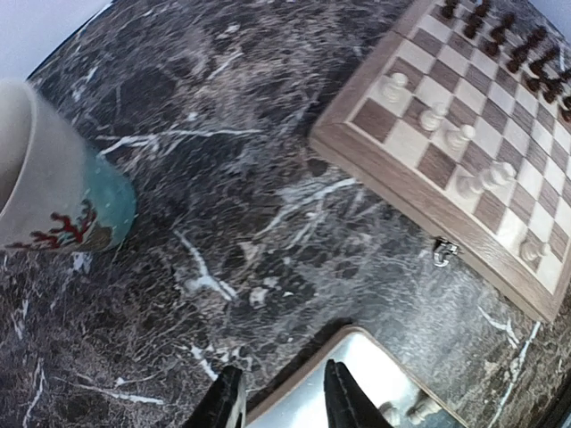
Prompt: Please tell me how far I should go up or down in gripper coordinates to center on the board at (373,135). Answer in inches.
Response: Up: 2.1 in.

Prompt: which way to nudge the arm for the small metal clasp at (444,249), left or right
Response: Right.

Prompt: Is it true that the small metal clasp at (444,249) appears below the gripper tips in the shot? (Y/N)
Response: N.

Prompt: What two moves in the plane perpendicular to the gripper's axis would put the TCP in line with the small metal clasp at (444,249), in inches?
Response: Right: 5.4 in, down: 1.3 in.

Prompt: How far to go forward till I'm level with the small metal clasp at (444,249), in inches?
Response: Around 5.4 in.

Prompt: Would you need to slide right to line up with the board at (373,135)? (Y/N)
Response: Y.

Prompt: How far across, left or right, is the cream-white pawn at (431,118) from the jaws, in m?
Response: Right: 0.119 m.

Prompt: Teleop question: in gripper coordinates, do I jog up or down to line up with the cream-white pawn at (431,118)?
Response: Up.

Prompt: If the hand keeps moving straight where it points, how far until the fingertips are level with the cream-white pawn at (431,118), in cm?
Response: Around 16.6 cm.

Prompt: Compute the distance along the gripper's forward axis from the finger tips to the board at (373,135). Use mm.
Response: Around 165 mm.

